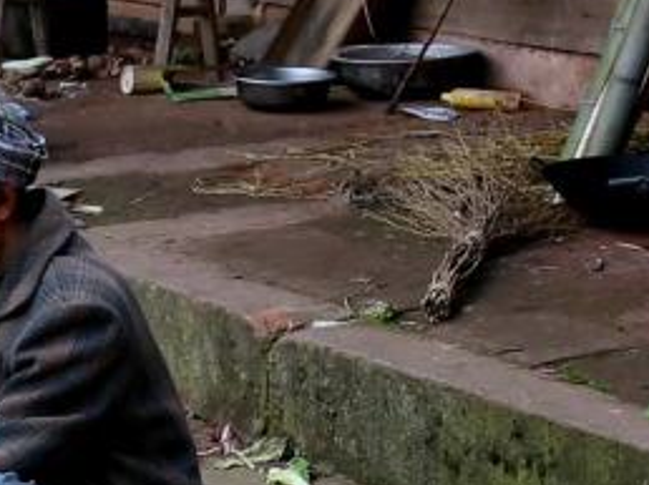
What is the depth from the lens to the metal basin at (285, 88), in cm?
973.4
